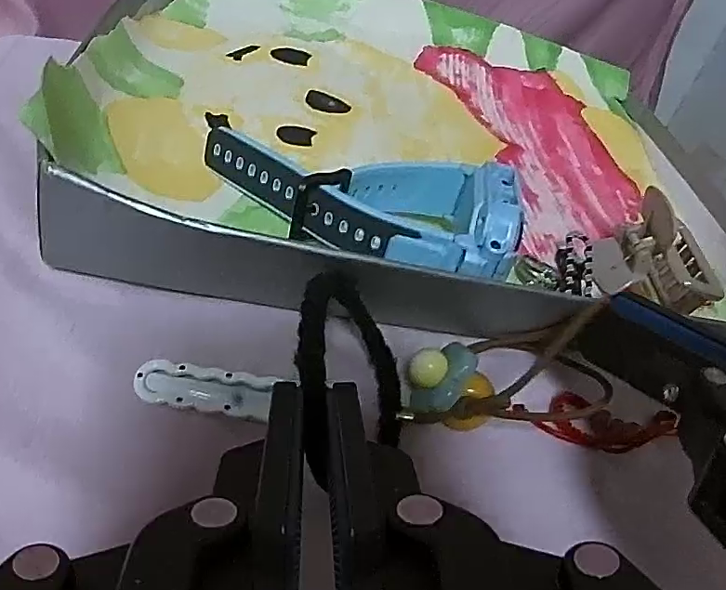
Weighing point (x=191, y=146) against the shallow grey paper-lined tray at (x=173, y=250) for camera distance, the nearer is the shallow grey paper-lined tray at (x=173, y=250).
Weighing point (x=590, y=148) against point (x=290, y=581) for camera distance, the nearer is point (x=290, y=581).
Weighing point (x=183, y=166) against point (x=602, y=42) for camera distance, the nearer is point (x=183, y=166).
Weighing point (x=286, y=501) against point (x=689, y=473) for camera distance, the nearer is point (x=286, y=501).
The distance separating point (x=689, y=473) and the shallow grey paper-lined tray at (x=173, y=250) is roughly 201 millimeters.
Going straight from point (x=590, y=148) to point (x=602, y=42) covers 871 millimeters.
